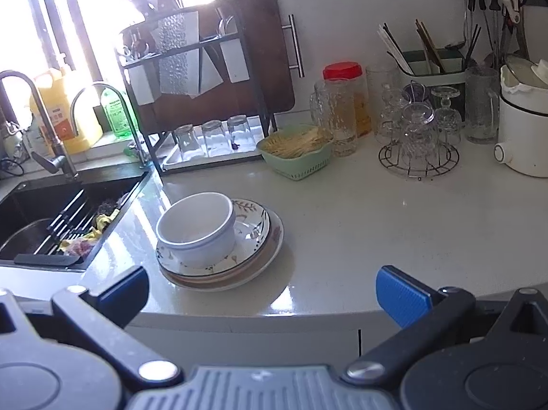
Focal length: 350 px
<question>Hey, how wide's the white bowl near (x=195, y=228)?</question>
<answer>11.7 centimeters</answer>
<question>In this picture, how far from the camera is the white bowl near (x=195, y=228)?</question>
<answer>53.8 centimeters</answer>
